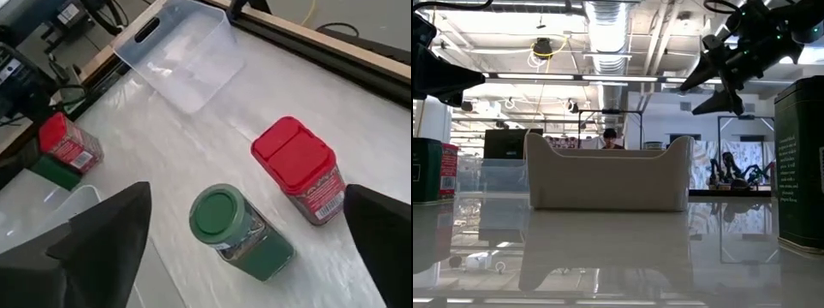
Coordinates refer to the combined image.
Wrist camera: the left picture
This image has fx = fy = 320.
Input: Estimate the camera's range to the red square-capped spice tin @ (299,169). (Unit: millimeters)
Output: About 240 millimeters.
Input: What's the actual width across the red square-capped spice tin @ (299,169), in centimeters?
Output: About 4.7 centimeters.
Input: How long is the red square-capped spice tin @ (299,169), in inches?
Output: About 3.8 inches.
